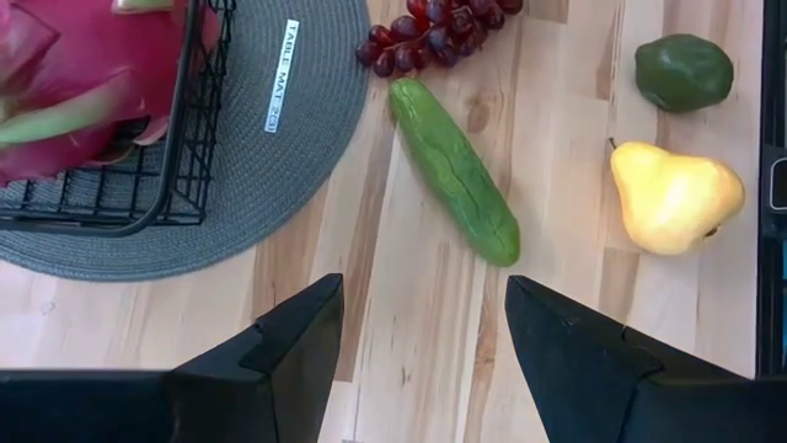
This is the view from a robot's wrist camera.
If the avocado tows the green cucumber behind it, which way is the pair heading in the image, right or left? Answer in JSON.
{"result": "right"}
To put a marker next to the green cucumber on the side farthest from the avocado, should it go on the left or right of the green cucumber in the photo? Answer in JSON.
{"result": "left"}
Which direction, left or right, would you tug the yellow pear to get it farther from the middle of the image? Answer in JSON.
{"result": "right"}
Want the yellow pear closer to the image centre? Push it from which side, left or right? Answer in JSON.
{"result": "right"}
